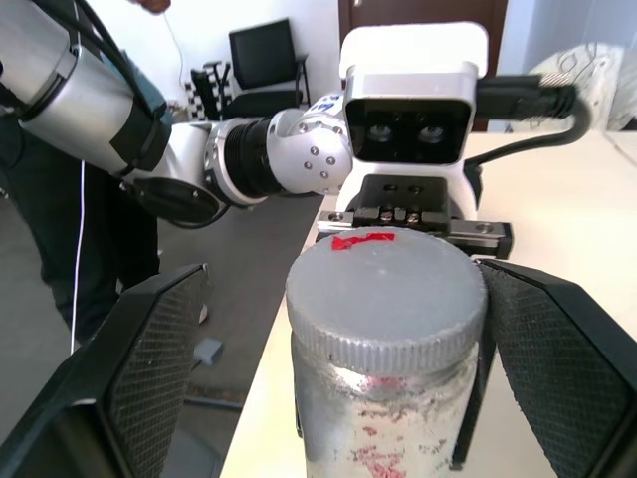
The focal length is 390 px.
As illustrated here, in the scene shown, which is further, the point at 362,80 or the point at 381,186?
the point at 381,186

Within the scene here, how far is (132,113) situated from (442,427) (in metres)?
0.264

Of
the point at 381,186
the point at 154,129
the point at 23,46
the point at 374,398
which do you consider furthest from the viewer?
the point at 154,129

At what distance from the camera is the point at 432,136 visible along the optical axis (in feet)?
0.453

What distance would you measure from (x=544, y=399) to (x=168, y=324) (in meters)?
0.073

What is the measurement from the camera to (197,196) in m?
0.304

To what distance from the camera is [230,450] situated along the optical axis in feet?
0.773

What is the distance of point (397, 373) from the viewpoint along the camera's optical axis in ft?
0.252

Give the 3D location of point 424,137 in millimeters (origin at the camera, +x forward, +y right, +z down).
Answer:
(139, 40, -35)

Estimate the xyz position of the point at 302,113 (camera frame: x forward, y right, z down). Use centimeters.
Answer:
(26.8, -0.6, -8.4)

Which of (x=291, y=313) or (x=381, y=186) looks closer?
(x=291, y=313)

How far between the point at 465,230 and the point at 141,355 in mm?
123

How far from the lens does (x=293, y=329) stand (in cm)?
8.9

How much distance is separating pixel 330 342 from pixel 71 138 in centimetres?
24.7

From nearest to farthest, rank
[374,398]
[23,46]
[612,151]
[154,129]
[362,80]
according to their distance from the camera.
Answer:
[374,398] → [362,80] → [23,46] → [154,129] → [612,151]

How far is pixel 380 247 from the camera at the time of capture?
0.339ft

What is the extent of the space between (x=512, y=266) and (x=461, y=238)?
55mm

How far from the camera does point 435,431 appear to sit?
8.8cm

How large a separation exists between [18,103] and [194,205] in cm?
12.7

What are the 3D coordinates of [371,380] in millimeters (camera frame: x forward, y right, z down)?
(79, 12, 29)

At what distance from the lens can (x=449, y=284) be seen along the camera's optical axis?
9.0cm

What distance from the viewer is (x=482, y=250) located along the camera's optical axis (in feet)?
0.485

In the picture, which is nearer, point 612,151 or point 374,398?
point 374,398
